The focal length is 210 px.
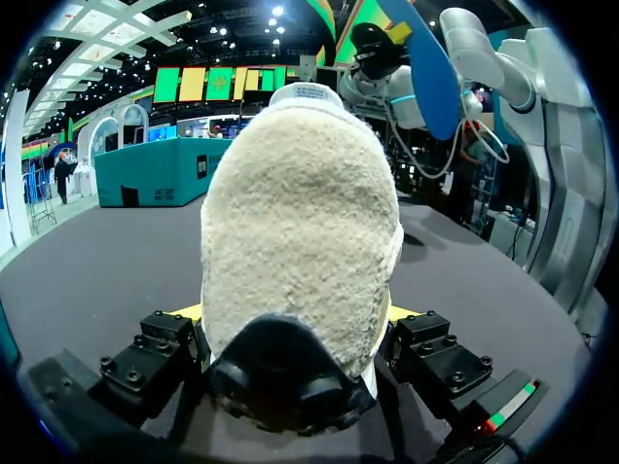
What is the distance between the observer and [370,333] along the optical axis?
5.4cm

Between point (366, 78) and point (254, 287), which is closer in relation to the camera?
point (254, 287)

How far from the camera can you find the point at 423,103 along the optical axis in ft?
0.750

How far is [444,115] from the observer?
0.219m

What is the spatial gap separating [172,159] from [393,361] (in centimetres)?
42.9

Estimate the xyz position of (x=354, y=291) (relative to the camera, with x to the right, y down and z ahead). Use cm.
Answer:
(1.2, 1.6, 5.2)

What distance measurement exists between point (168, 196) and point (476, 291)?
1.693 ft

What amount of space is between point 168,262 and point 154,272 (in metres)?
0.024

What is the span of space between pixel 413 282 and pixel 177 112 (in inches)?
260.97

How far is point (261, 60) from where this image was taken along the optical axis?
4.257 meters

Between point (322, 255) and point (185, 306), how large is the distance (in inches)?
5.33

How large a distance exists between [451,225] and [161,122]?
22.403 ft

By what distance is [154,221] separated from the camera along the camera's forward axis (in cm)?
27.7

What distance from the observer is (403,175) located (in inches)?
98.98

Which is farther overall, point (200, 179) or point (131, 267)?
point (200, 179)

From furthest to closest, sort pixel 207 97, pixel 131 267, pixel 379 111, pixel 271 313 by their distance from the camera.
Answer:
pixel 207 97
pixel 379 111
pixel 131 267
pixel 271 313

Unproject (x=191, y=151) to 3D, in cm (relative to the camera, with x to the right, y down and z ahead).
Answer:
(-24.6, -16.9, 35.5)

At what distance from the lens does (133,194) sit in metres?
0.325

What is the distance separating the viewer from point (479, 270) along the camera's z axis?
8.07 inches

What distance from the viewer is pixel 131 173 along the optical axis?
307mm

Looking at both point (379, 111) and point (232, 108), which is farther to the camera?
point (232, 108)

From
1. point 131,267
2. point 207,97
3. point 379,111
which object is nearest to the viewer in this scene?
point 131,267

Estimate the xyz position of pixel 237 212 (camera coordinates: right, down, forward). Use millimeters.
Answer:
(-19, -5, 53)
